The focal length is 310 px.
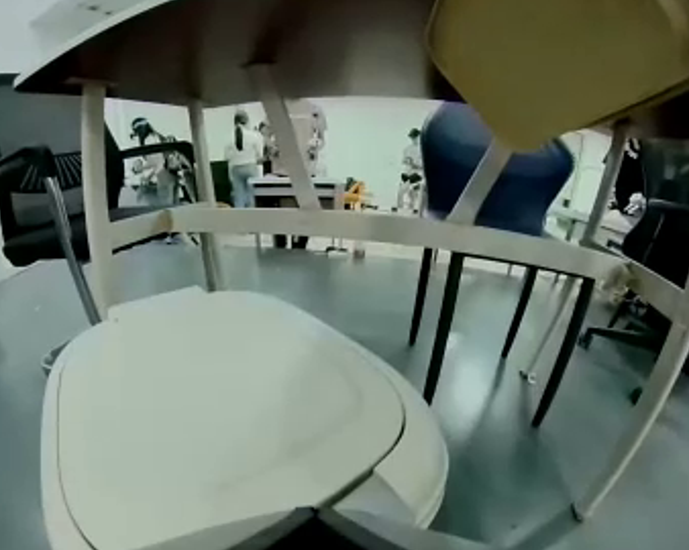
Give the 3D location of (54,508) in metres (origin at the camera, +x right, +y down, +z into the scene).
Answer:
(-0.129, 0.093, 0.075)

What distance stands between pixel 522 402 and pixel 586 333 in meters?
0.66

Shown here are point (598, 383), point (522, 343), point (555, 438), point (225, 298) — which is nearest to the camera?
point (225, 298)

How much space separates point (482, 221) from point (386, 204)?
19.665 feet

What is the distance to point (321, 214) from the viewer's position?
0.62m

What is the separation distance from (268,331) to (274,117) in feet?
1.61

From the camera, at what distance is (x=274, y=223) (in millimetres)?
642

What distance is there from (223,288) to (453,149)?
2.740ft

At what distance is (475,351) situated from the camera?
42.16 inches

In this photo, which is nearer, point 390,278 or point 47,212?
point 47,212

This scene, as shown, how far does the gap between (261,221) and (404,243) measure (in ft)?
0.95

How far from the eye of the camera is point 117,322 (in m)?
0.23

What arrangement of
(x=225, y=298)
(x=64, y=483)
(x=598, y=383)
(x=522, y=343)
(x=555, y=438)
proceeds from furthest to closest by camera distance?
(x=522, y=343) > (x=598, y=383) > (x=555, y=438) > (x=225, y=298) > (x=64, y=483)

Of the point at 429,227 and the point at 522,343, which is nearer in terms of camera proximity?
the point at 429,227

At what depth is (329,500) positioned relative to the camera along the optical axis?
0.11 metres

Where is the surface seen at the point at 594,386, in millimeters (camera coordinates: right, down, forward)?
(917, 339, 915)

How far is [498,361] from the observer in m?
1.02

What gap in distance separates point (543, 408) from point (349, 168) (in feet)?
21.00

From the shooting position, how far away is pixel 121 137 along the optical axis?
308.0 centimetres

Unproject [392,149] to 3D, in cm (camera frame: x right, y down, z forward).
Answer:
(95.8, -253.2, 633.4)

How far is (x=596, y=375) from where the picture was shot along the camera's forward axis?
979mm

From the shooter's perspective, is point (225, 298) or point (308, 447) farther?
point (225, 298)

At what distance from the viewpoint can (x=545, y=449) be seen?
644mm
